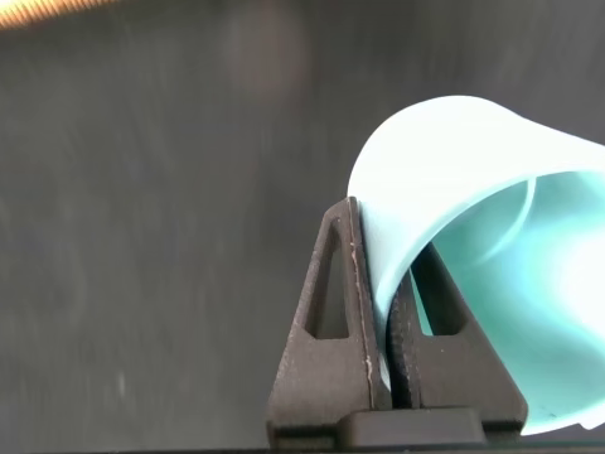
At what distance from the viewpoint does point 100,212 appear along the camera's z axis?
21.8cm

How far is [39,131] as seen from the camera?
20.7 centimetres

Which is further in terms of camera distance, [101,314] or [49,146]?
[101,314]

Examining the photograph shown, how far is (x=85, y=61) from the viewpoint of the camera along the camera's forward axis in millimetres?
202

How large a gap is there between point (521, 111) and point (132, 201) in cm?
22.1

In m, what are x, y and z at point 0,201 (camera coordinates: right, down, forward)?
(-0.150, -0.013, 0.213)

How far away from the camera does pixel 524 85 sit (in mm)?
222

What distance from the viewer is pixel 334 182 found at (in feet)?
0.74

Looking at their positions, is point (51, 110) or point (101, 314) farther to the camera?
point (101, 314)

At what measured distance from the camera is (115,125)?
0.21m

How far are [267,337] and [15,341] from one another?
5.29 inches

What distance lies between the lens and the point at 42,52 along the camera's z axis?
0.20 metres

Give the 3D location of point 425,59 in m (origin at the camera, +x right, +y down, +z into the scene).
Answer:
(0.066, -0.090, 0.214)

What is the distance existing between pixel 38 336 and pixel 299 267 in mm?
145

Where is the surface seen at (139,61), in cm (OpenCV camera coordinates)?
(-7.9, -8.1, 20.3)

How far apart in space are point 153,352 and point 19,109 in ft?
0.46

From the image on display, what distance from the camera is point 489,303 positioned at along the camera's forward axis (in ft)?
0.48

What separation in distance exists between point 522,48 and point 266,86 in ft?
0.47

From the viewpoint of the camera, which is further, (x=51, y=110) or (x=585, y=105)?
(x=585, y=105)

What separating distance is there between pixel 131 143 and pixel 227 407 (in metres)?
0.16

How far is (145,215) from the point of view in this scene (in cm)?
22.0
